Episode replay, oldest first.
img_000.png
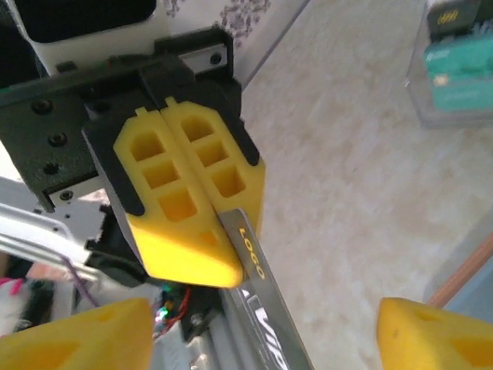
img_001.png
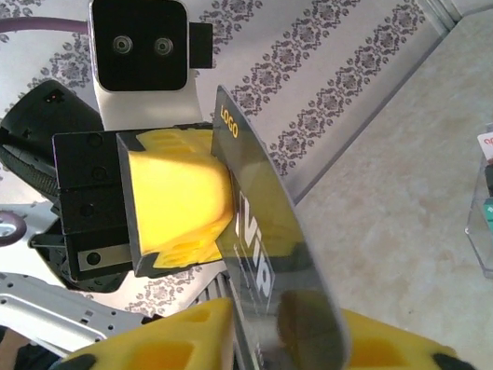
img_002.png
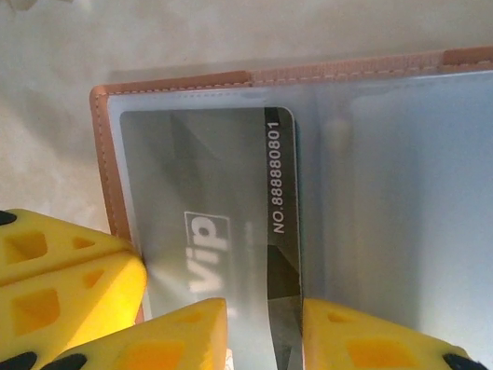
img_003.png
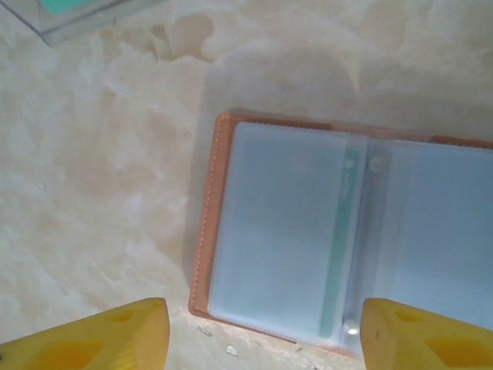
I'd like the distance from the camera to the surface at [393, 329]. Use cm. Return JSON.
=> {"answer_cm": 7.2}
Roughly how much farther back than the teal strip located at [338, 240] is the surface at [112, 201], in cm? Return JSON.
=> {"answer_cm": 5.3}
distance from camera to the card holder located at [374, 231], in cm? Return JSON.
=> {"answer_cm": 15.7}
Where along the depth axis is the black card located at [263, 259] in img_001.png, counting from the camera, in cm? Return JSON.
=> {"answer_cm": 8.9}
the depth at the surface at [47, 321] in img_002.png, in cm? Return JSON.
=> {"answer_cm": 9.9}
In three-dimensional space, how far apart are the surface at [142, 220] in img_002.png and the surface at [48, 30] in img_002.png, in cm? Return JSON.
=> {"answer_cm": 8.0}
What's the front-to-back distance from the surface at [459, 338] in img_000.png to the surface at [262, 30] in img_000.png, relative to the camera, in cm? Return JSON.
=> {"answer_cm": 65.4}
